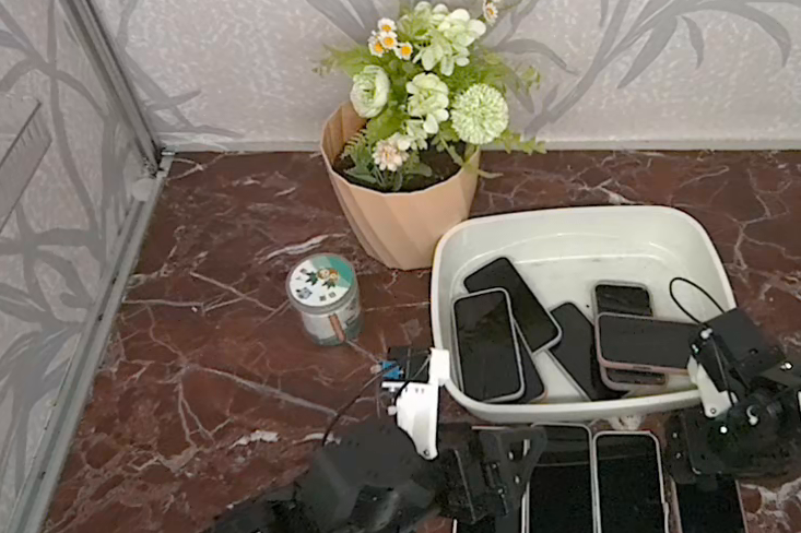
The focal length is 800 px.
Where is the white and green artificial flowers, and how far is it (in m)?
(428, 102), 0.857 m
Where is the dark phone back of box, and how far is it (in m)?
(499, 279), 1.057 m
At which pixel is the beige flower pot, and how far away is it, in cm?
(402, 229), 98.6 cm
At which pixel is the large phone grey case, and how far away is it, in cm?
(495, 372), 94.9 cm
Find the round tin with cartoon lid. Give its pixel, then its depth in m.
(322, 284), 0.972 m
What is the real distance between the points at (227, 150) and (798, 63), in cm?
86.2
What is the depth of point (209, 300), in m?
1.057
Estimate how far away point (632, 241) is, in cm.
107.3
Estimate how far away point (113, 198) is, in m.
1.181
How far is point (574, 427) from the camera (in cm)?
94.6
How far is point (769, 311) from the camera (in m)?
1.054
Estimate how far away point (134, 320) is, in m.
1.041
